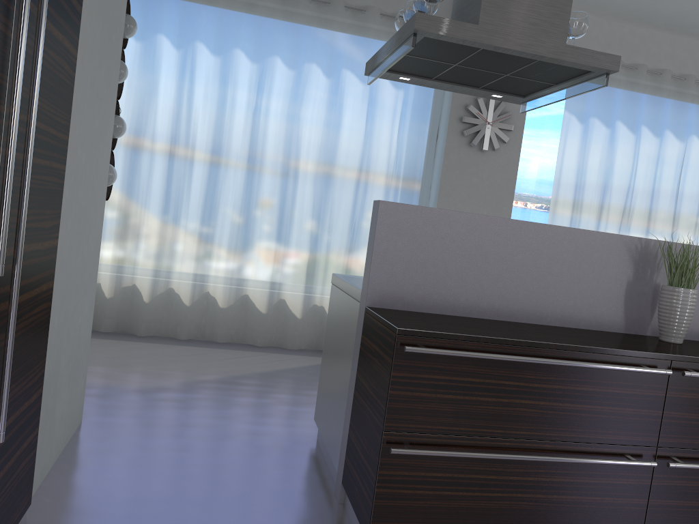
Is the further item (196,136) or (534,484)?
(196,136)

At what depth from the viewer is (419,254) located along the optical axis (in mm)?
2555

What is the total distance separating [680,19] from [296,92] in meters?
3.67

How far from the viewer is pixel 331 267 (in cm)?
550

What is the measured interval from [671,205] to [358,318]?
483 centimetres

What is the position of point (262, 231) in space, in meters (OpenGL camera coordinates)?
(-0.77, 0.27, -5.34)

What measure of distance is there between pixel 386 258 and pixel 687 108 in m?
5.02

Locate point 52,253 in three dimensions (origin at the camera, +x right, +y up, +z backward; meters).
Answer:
(-0.95, 0.03, -1.94)

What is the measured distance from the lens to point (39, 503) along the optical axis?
2.26 meters

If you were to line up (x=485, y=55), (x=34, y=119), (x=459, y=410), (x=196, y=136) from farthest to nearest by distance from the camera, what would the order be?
(x=196, y=136)
(x=485, y=55)
(x=459, y=410)
(x=34, y=119)

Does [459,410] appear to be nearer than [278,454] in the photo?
Yes

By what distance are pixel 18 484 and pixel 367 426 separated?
1.17 m

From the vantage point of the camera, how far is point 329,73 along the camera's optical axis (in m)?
5.29

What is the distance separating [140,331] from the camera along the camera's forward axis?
514 cm

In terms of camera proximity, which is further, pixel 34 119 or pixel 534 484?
pixel 534 484

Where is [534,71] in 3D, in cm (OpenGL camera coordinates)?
(90, 93, -295)

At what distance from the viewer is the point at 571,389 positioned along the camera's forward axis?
7.30 feet

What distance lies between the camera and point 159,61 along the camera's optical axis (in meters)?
5.07

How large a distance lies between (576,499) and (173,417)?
6.97 ft

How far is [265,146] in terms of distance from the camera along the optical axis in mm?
5307

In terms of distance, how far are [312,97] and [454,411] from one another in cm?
382

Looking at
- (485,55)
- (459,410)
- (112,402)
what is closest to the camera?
(459,410)

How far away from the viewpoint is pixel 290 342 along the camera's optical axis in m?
5.43
